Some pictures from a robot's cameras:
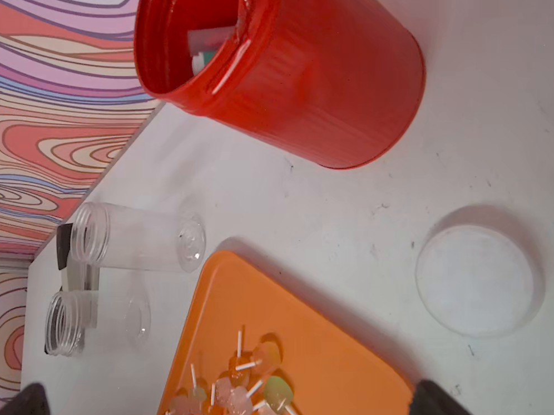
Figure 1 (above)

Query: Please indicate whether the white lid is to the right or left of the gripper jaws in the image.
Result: right
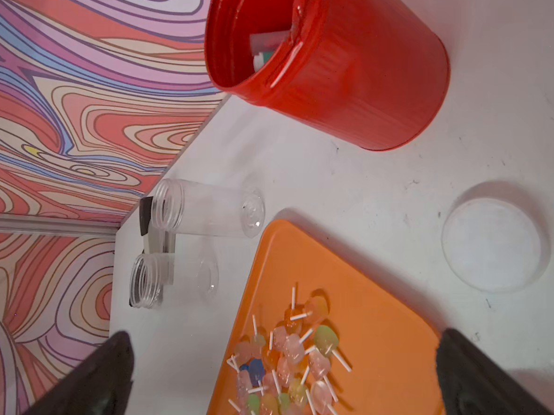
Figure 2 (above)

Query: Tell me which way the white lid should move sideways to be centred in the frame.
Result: left
